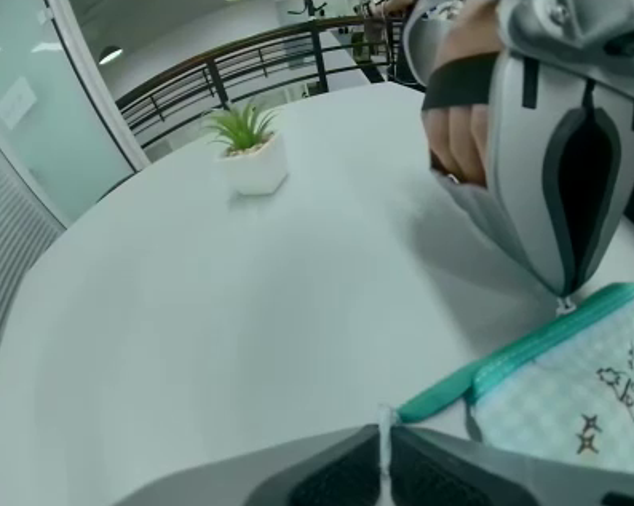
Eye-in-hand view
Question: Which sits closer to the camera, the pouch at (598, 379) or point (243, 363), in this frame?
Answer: The pouch at (598, 379).

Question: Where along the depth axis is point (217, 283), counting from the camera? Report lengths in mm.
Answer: About 179 millimeters.

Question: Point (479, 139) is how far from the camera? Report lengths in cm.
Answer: About 7 centimeters.

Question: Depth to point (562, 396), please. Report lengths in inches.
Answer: About 2 inches.

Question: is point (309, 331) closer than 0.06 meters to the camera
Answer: No.

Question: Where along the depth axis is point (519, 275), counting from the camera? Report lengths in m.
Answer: About 0.11 meters.

